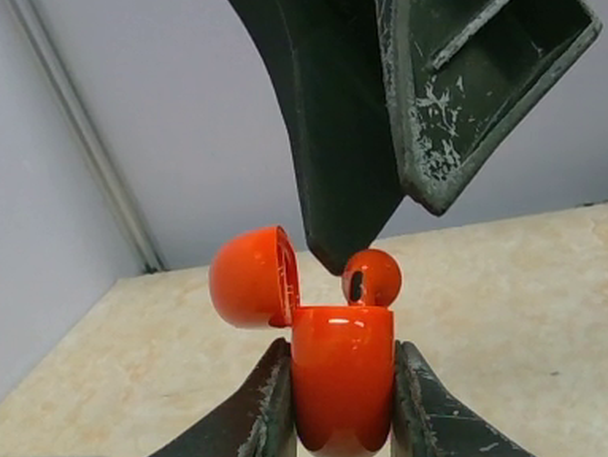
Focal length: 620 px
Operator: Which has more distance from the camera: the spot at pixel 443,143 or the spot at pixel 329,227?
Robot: the spot at pixel 329,227
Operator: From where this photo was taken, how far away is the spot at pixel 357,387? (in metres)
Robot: 0.111 m
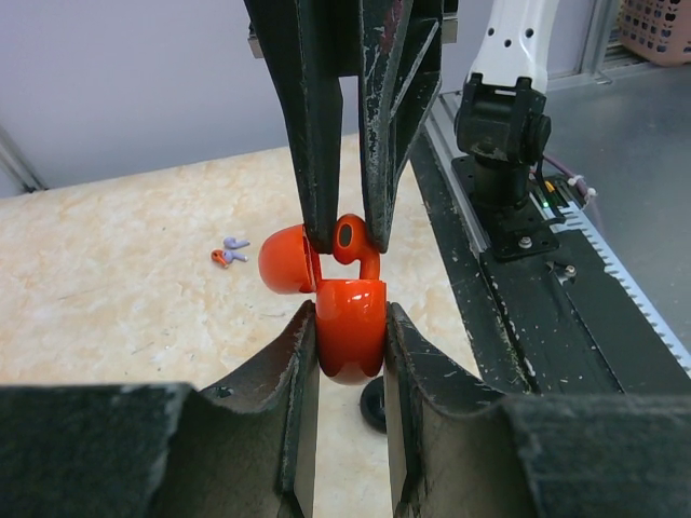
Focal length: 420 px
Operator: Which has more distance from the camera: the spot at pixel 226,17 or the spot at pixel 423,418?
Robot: the spot at pixel 226,17
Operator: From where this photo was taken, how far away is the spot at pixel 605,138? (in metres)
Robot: 0.574 m
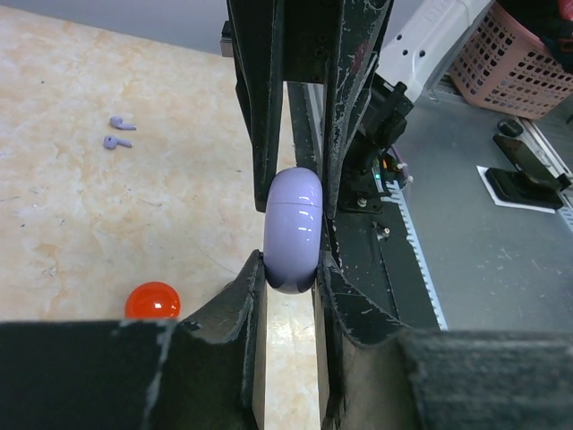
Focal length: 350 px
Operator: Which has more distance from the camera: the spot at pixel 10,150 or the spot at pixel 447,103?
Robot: the spot at pixel 447,103
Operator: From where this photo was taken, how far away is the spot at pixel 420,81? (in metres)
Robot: 0.415 m
